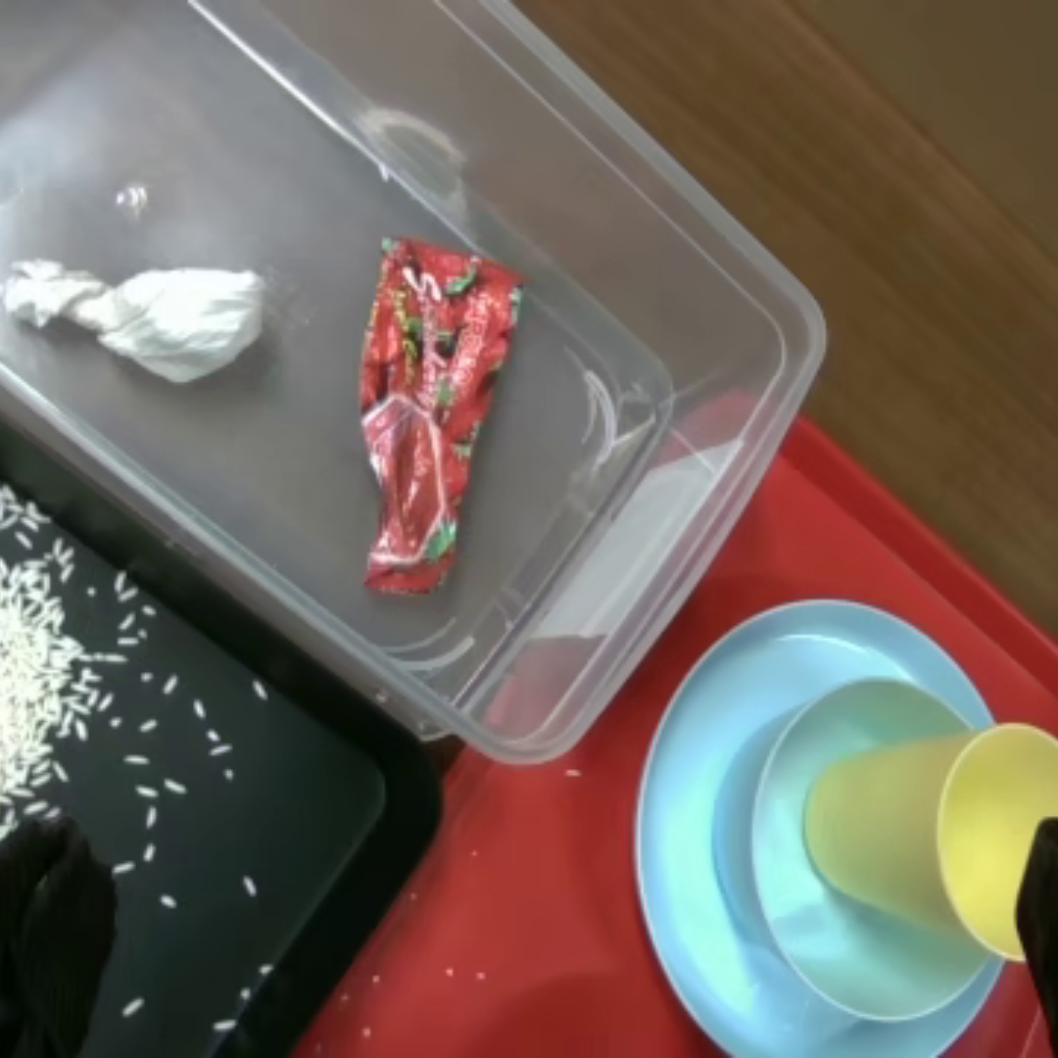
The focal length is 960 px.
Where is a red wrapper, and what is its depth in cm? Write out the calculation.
Location: (442, 312)
Edge pixels: (361, 407), (478, 434)
Span in pixels = √((478 - 361)² + (434 - 407)²) = 120 px
Physical span ≈ 4.4 cm
Depth = focal length × physical span / span in pixels = 960 × 4.4 / 120 = 35.2 cm
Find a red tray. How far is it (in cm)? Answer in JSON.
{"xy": [509, 968], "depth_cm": 33.3}
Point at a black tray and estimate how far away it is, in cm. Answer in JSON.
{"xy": [318, 824], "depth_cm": 31.9}
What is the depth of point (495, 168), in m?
0.358
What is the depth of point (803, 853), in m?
0.384
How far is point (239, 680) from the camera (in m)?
0.319
